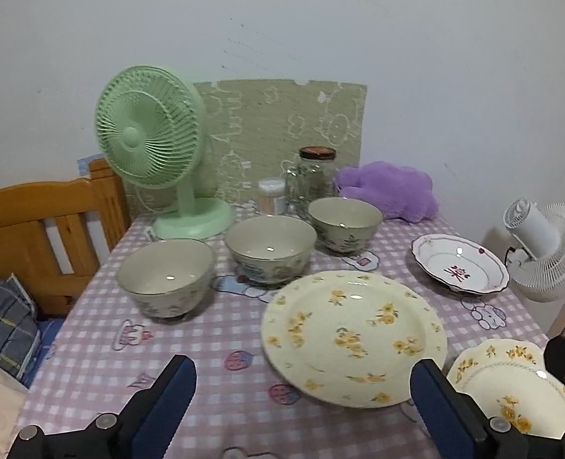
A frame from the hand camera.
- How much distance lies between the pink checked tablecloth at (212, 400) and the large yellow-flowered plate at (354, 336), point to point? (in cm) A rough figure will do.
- approximately 18 centimetres
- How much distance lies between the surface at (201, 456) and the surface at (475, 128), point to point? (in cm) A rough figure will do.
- approximately 84 centimetres
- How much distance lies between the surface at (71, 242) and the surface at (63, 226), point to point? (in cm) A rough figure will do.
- approximately 5 centimetres
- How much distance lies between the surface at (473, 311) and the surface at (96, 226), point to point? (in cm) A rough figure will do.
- approximately 84 centimetres
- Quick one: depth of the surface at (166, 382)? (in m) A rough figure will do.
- approximately 0.09 metres
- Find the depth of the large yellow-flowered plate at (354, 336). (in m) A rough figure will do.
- approximately 0.33 metres
